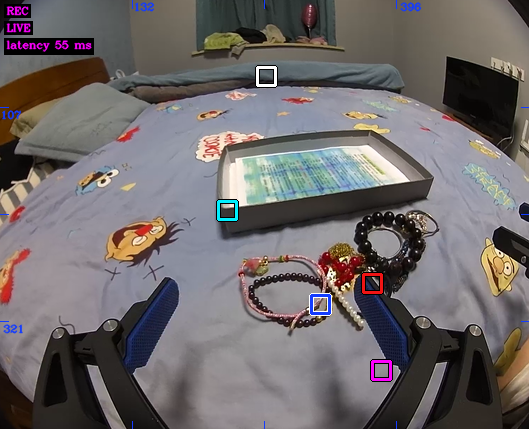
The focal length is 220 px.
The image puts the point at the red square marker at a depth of 0.093 metres.
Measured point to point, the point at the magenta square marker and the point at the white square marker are 1.275 metres apart.
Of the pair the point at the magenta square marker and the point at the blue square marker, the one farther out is the point at the blue square marker.
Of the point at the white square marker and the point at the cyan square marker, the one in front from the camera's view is the point at the cyan square marker.
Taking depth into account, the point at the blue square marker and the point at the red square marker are 0.093 metres apart.
